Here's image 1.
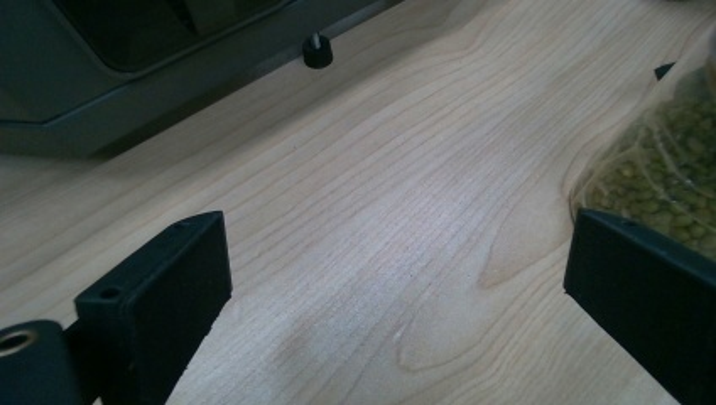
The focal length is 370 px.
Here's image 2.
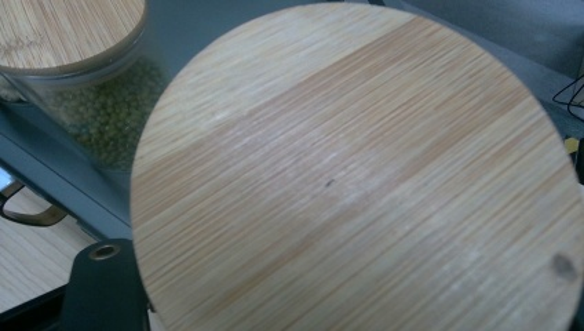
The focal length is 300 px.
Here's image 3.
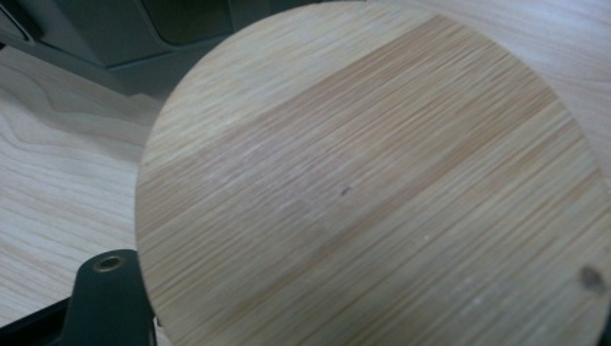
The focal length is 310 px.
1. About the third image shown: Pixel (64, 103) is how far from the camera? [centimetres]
19.7 centimetres
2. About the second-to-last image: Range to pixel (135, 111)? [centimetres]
15.2 centimetres
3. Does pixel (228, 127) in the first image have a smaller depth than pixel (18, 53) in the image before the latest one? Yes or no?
No
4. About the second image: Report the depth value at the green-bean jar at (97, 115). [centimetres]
14.1 centimetres
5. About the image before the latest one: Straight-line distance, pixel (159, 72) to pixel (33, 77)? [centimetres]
5.3 centimetres
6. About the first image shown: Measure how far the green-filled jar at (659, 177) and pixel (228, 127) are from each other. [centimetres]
15.8 centimetres
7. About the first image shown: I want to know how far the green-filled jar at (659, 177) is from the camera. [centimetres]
9.9 centimetres
